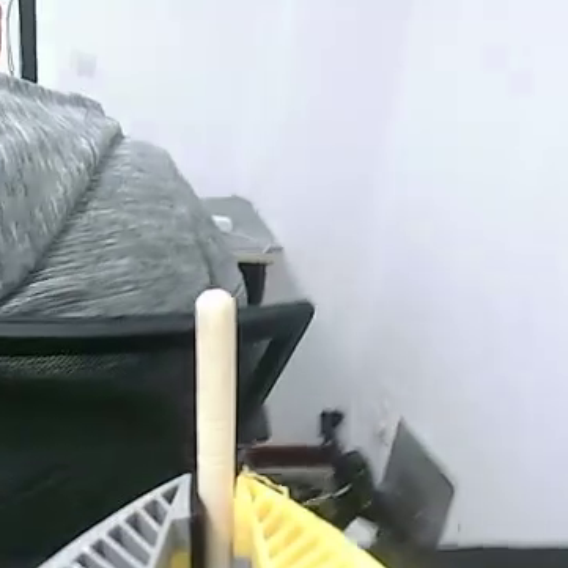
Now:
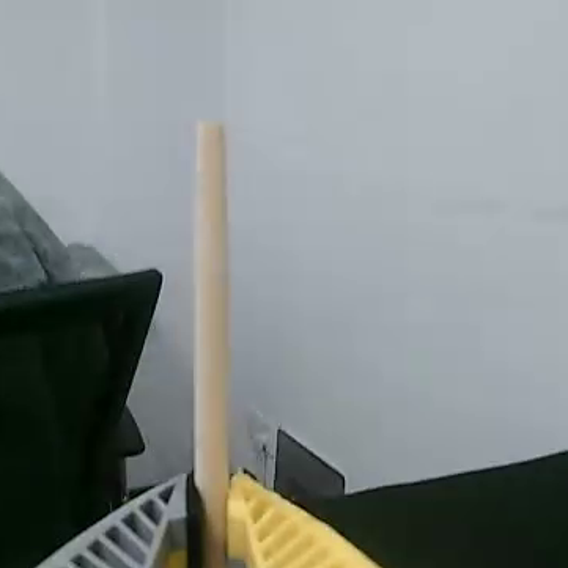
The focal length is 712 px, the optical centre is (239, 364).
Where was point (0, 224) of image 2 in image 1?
[178, 234]
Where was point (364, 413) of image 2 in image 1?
[487, 429]
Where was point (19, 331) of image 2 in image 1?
[181, 344]
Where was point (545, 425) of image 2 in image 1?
out of view
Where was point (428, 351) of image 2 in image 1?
out of view
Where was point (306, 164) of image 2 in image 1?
[479, 168]
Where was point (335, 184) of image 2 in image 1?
[506, 196]
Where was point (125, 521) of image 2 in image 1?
on the gripper
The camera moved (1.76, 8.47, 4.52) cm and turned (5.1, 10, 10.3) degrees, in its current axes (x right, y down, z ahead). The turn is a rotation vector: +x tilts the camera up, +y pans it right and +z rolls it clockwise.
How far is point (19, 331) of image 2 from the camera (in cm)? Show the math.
Match in image 1: (181, 344)
Lens distortion: small
Without the rotation = (181, 344) rotated by (-5.1, -10, -10.3) degrees = (56, 430)
Shift in y = 430 - 331 = 99 px
Pixels from centre = 430 - 364 = 66 px
Depth = (focal length * move down - pixels from centre * move ahead) / shift = (712 * 8.47 - 66 * 4.52) / 99 = (6030.64 - 298.32) / 99 = 5732.32 / 99 = 57.9 cm
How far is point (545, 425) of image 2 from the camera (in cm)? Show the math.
Match in image 1: out of view, so can't triangulate
Depth ~ 90.9 cm
